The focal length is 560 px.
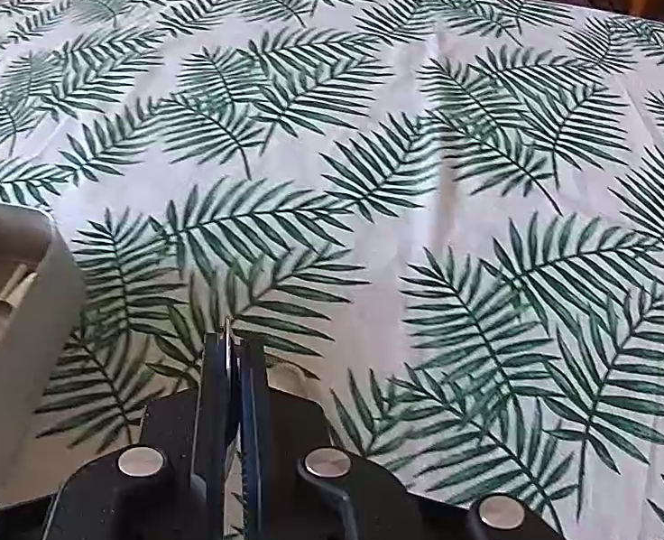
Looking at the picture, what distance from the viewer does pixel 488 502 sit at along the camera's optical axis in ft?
0.25

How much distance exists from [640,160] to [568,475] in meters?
0.25

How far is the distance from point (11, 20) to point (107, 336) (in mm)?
515

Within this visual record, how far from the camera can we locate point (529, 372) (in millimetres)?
272

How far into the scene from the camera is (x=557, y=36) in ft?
1.56

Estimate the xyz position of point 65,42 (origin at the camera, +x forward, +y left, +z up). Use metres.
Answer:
(0.498, 0.274, 0.237)

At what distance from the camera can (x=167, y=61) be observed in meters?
0.46

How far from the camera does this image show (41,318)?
0.25 m

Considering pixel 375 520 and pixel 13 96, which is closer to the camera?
pixel 375 520

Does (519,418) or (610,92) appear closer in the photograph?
(519,418)

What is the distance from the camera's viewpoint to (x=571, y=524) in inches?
8.74

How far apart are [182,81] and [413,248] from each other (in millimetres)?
252

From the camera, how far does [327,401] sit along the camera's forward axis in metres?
0.27

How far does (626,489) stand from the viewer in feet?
0.75

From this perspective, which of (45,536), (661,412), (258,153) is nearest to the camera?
(45,536)

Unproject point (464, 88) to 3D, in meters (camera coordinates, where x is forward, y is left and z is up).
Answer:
(0.420, -0.109, 0.141)

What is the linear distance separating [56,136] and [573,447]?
16.51 inches

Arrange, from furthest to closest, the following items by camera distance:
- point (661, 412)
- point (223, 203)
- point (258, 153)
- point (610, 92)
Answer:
point (610, 92) → point (258, 153) → point (223, 203) → point (661, 412)

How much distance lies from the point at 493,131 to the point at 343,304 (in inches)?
7.27

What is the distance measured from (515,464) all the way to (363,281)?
129mm

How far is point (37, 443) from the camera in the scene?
24.6 cm

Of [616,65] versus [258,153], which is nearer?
[258,153]

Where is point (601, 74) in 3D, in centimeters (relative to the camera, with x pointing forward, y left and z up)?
(43.6, -24.9, 16.5)
